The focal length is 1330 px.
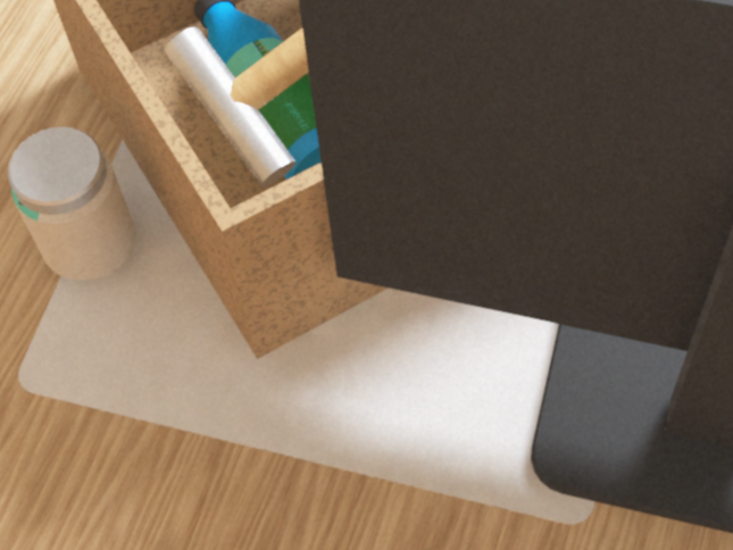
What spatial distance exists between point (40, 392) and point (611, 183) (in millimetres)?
437

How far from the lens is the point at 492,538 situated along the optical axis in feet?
2.801

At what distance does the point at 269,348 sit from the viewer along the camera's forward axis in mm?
920

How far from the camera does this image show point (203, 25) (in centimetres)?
103.6

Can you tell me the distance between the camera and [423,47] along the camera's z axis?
635 mm

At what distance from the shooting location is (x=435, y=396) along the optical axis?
903 mm

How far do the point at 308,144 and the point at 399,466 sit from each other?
0.234m

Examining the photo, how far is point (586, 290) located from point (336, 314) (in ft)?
0.685

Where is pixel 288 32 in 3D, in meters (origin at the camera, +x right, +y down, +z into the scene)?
(-0.062, -0.193, 1.061)

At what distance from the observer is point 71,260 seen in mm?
929

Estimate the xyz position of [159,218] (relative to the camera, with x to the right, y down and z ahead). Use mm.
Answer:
(-152, -41, 983)

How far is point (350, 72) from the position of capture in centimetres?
66.8

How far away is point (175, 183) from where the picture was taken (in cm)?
86.2

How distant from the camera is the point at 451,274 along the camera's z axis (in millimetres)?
819

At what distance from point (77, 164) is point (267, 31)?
0.639ft

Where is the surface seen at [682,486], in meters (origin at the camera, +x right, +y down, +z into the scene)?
(0.202, 0.136, 0.852)
